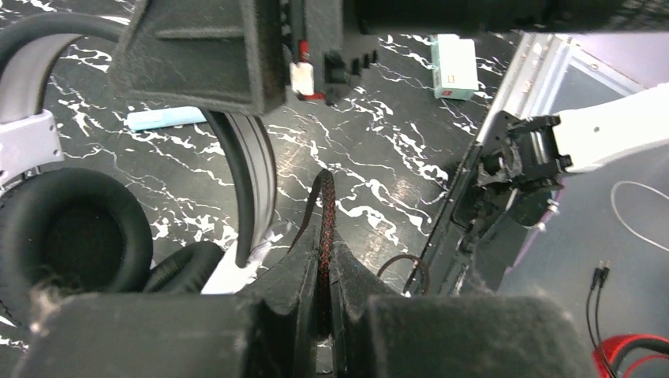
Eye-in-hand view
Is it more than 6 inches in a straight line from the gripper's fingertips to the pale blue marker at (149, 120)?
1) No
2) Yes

2)

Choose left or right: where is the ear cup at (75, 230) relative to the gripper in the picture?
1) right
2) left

2)

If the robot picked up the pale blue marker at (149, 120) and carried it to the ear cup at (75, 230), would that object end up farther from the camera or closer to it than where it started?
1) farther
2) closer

2)

